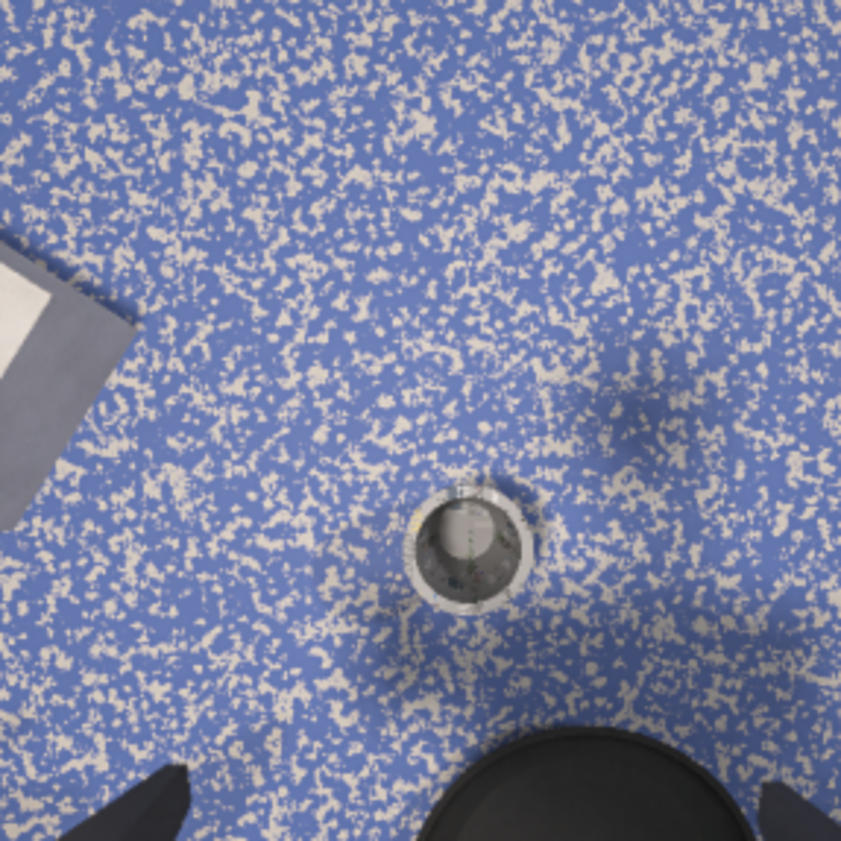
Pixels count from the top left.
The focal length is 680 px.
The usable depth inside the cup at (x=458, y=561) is 0.064m.
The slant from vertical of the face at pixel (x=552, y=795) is 90 deg.
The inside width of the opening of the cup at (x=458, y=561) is 0.039m.
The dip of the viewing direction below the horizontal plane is 86 deg.
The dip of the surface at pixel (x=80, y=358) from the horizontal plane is 90 deg.
